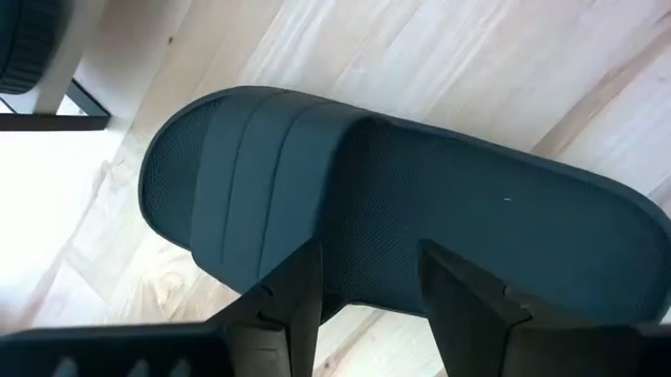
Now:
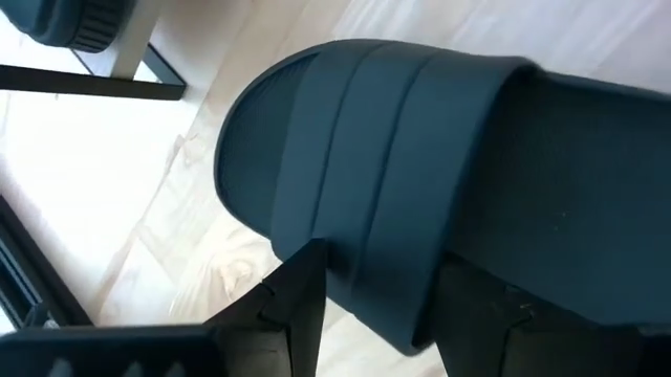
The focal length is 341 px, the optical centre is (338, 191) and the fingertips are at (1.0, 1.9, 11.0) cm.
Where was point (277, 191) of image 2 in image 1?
[193, 211]
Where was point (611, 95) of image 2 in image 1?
[430, 135]
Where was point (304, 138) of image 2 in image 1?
[212, 168]
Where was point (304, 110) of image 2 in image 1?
[211, 146]
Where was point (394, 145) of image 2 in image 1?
[277, 177]
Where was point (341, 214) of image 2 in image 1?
[243, 226]
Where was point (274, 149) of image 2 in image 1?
[192, 174]
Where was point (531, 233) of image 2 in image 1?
[394, 229]
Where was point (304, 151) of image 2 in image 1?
[212, 178]
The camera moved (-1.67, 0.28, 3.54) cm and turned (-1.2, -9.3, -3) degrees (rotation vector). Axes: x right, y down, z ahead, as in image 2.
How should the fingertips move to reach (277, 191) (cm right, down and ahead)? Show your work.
Match in image 1: (193, 211)
Lens distortion: small
With the camera's turn undone = (193, 211) rotated by (1.2, 9.3, 3) degrees = (254, 197)
Disparity in x = 254 − 277 = -23 px
Pixels from centre = 254 − 338 = -84 px
Depth = (focal length × move right − pixels from centre × move ahead) / disparity = (341 × (-1.67) − (-84) × 3.54) / (-23) = (-569.47 − (-297.36)) / (-23) = -272.11 / (-23) = 11.8 cm
Right of the camera = (x − centre x) × depth / focal length = (277 − 338) × 11.8 / 341 = -2.1 cm
Down from the camera = (y − centre y) × depth / focal length = (191 − 191) × 11.8 / 341 = 0.0 cm
From the fingertips = (right, down, depth) − fingertips = (-2.1, 0.0, 11.8) − (1.0, 1.9, 11.0) = (-3.1, -1.9, 0.8) cm
Would closing now pinch that exact spot? maybe
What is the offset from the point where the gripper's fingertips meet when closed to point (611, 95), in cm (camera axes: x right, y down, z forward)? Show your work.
Match in image 1: (430, 135)
Lens distortion: small
With the camera's turn undone = (430, 135) rotated by (1.2, 9.3, 3) degrees = (496, 131)
Disparity in x = 496 − 611 = -115 px
Pixels from centre = 496 − 338 = 158 px
Depth = (focal length × move right − pixels from centre × move ahead) / disparity = (341 × (-1.67) − 158 × 3.54) / (-115) = (-569.47 − 559.32) / (-115) = -1128.79 / (-115) = 9.8 cm
Right of the camera = (x − centre x) × depth / focal length = (611 − 338) × 9.8 / 341 = 7.8 cm
Down from the camera = (y − centre y) × depth / focal length = (95 − 191) × 9.8 / 341 = -2.8 cm
From the fingertips = (right, down, depth) − fingertips = (7.8, -2.8, 9.8) − (1.0, 1.9, 11.0) = (6.8, -4.7, -1.2) cm
Would closing now pinch that exact spot? no
